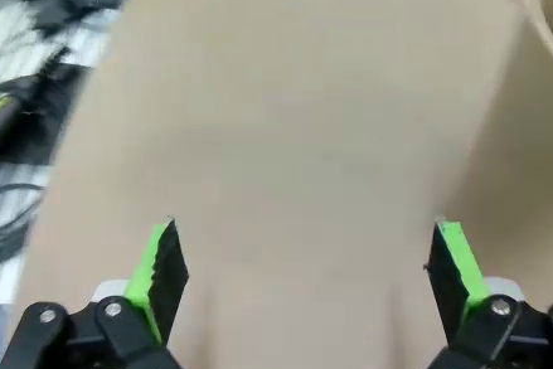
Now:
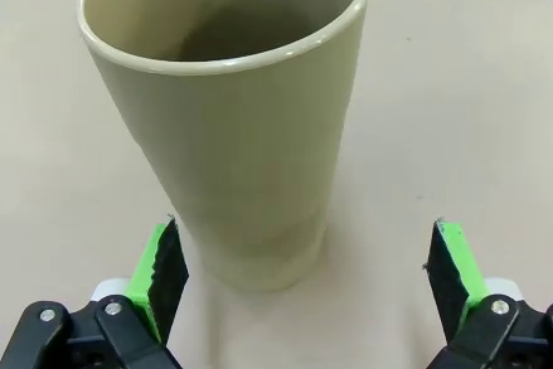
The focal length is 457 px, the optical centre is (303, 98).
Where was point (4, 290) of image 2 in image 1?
[221, 279]
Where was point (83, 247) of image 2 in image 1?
[319, 239]
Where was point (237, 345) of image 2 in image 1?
hidden
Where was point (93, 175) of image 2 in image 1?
[322, 161]
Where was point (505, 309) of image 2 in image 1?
on the gripper
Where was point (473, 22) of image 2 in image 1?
out of view
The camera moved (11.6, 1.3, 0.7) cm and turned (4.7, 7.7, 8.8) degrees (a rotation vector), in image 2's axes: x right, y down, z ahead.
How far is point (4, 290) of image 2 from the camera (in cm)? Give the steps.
Match in image 1: (221, 279)
Lens distortion: too large to triangulate
Depth ~ 20.8 cm
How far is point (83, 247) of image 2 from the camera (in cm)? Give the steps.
Match in image 1: (319, 239)
Lens distortion: too large to triangulate
Depth ~ 23.3 cm
